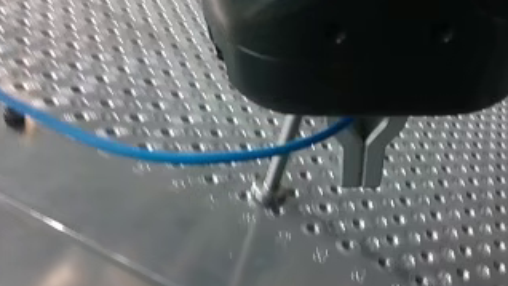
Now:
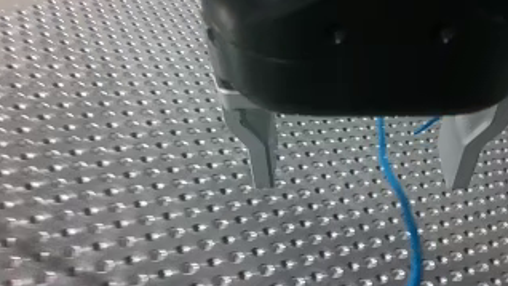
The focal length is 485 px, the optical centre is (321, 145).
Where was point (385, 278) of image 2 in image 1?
hidden
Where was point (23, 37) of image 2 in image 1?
out of view
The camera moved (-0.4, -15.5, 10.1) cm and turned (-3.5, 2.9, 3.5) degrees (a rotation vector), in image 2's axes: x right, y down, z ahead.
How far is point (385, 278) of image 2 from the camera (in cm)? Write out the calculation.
In image 1: hidden, so can't triangulate
Depth: about 31.9 cm
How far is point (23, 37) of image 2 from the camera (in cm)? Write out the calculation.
In image 1: out of view, so can't triangulate
Depth: about 42.3 cm
